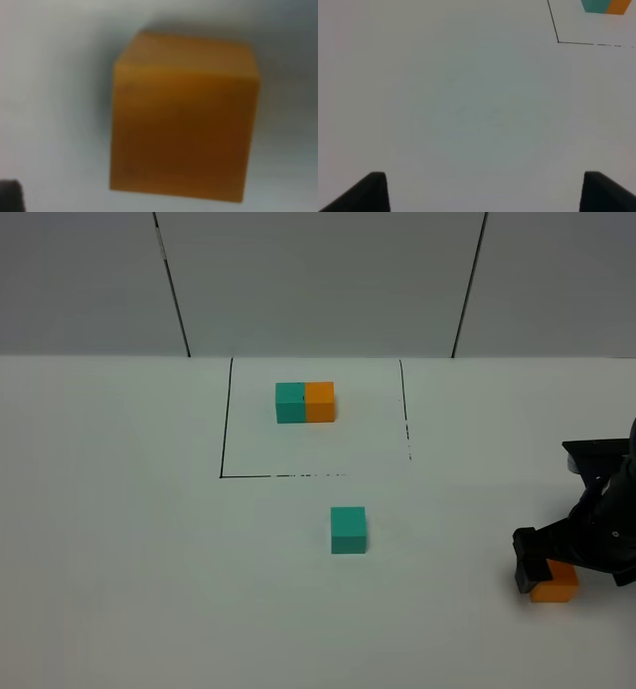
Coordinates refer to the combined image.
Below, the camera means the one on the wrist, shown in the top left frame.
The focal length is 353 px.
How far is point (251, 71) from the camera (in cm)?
11.9
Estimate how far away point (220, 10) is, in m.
0.150
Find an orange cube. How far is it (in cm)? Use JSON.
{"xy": [182, 121], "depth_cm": 11.8}
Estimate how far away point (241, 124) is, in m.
0.117
